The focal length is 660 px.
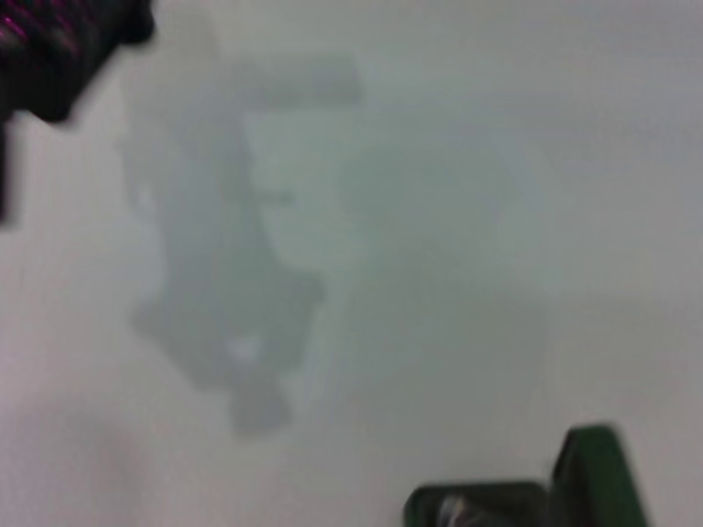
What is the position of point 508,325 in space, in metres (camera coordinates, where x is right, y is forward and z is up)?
(0.081, 0.361, -0.033)

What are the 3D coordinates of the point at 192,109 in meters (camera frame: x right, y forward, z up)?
(-0.101, 0.407, 0.095)

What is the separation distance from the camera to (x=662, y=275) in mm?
401

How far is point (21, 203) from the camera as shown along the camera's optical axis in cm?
34.7

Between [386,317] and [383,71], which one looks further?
[383,71]

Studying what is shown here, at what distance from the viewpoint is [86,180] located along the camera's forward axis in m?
0.362

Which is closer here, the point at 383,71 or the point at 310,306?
the point at 310,306

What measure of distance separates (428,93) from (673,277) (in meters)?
0.194

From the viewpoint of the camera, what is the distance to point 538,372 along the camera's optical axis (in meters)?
0.349

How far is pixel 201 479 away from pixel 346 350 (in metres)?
0.091

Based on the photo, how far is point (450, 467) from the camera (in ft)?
1.024

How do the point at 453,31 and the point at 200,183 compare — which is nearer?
the point at 200,183

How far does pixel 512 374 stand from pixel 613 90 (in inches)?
10.03

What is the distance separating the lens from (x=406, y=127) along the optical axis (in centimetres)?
43.0

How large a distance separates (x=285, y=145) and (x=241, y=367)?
0.487 ft

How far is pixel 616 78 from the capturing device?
497mm

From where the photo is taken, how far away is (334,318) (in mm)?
342
